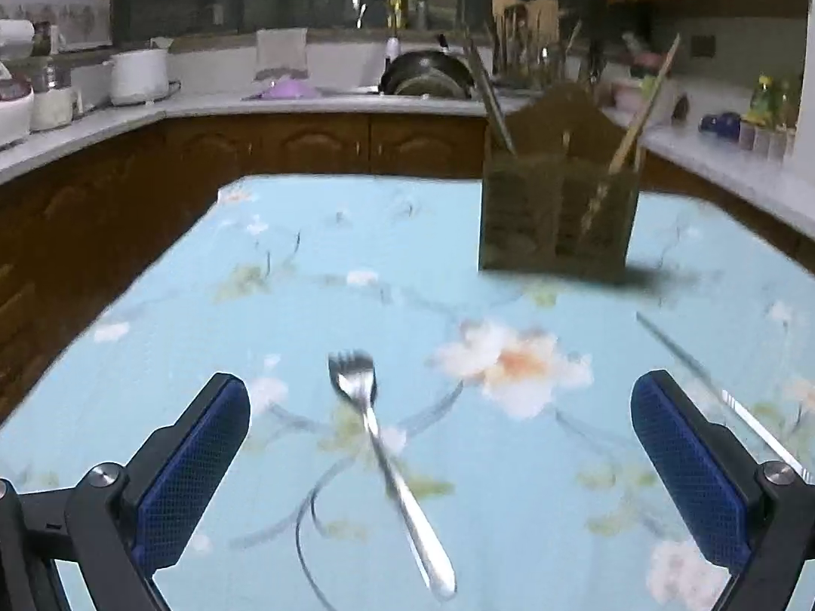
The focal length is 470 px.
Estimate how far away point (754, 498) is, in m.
0.057
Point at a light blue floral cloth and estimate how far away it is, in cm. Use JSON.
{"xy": [585, 585], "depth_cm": 16.9}
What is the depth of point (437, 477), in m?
0.242
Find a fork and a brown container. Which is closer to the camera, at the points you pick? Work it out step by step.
Fork: at (351, 371), depth ≈ 33.2 cm
Brown container: at (539, 191), depth ≈ 47.0 cm
Comparison: 33.2 < 47.0
Closer to the camera: fork
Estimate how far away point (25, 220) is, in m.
0.781
